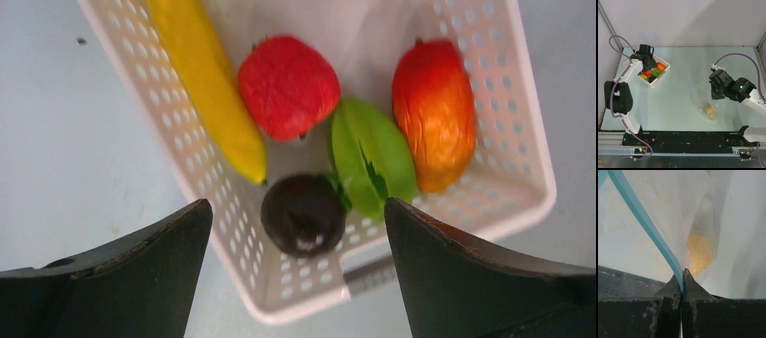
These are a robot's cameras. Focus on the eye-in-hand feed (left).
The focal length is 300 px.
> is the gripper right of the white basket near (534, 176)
No.
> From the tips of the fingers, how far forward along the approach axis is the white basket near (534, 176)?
1.5 inches.
